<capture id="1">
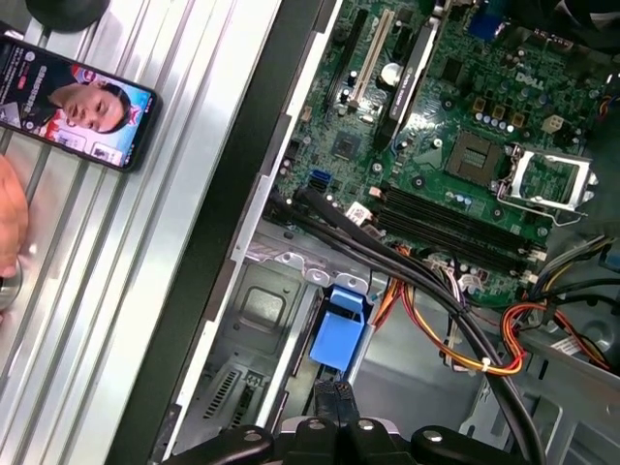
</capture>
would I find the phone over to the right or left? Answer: Left.
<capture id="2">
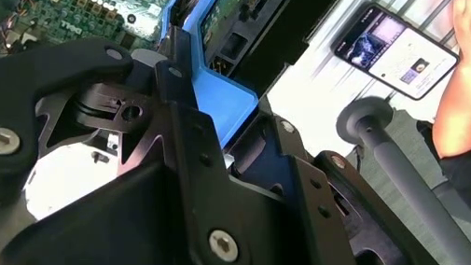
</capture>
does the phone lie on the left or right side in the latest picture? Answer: Right.
